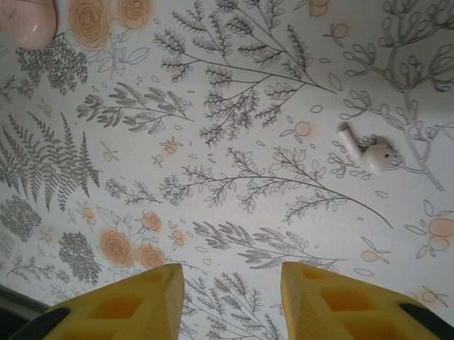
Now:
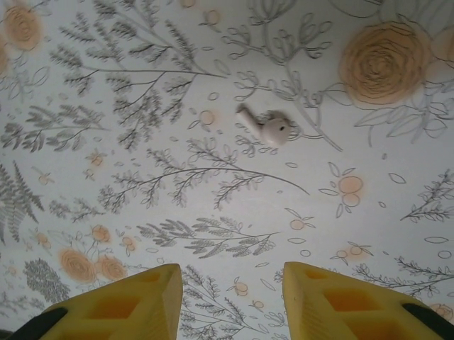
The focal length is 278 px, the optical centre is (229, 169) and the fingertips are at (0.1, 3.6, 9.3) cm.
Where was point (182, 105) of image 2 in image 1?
[280, 111]
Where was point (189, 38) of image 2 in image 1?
[308, 47]
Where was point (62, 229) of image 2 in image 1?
[112, 209]
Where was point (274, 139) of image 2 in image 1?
[377, 165]
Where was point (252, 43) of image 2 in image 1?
[375, 64]
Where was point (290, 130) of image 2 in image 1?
[392, 159]
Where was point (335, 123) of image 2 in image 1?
[444, 161]
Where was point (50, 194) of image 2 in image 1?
[111, 172]
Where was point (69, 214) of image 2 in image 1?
[124, 196]
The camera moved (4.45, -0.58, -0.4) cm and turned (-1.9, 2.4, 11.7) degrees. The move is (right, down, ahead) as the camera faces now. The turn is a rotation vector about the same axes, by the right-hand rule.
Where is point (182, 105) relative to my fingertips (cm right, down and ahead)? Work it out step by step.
Same point in image 1: (280, 111)
Lens distortion: small
Corrected for the turn = (280, 111) rotated by (1.9, -2.4, -11.7) degrees = (255, 94)
Disparity in x = 255 - 182 = 73 px
Pixels from centre = 255 - 229 = 26 px
Depth = (focal length * move right - pixels from centre * move ahead) / disparity = (278 * 4.45 - 26 * (-0.4)) / 73 = (1237.1 - (-10.4)) / 73 = 1247.5 / 73 = 17.1 cm
Right of the camera = (x - centre x) * depth / focal length = (182 - 229) * 17.1 / 278 = -2.9 cm
Down from the camera = (y - centre y) * depth / focal length = (105 - 169) * 17.1 / 278 = -3.9 cm
Offset = (right, down, depth) - fingertips = (-2.9, -3.9, 17.1) - (0.1, 3.6, 9.3) = (-3.0, -7.5, 7.8) cm
Between the fingers? no
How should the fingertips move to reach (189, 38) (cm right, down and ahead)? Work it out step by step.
Same point in image 1: (308, 47)
Lens distortion: small
Corrected for the turn = (308, 47) rotated by (1.9, -2.4, -11.7) degrees = (269, 25)
Disparity in x = 269 - 189 = 80 px
Pixels from centre = 269 - 229 = 40 px
Depth = (focal length * move right - pixels from centre * move ahead) / disparity = (278 * 4.45 - 40 * (-0.4)) / 80 = (1237.1 - (-16)) / 80 = 1253.1 / 80 = 15.7 cm
Right of the camera = (x - centre x) * depth / focal length = (189 - 229) * 15.7 / 278 = -2.3 cm
Down from the camera = (y - centre y) * depth / focal length = (38 - 169) * 15.7 / 278 = -7.4 cm
Offset = (right, down, depth) - fingertips = (-2.3, -7.4, 15.7) - (0.1, 3.6, 9.3) = (-2.4, -11.0, 6.4) cm
Between the fingers? no
